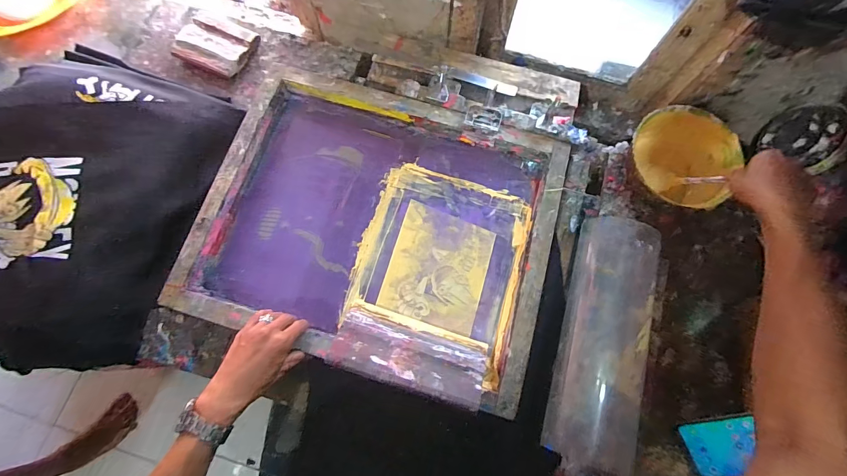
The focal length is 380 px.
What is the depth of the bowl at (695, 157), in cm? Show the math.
Opposite edges: (632, 155), (744, 155)
Physical size ≈ 18.7 cm
Size in pixels = 744 - 632 = 112 px
Depth = focal length * physical size / size in pixels = 380 * 18.7 / 112 = 63.4 cm
